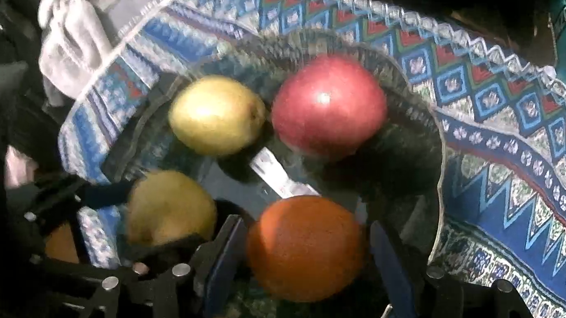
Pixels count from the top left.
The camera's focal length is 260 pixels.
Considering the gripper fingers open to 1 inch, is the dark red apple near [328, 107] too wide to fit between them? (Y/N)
Y
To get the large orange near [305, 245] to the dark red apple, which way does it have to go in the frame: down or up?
up
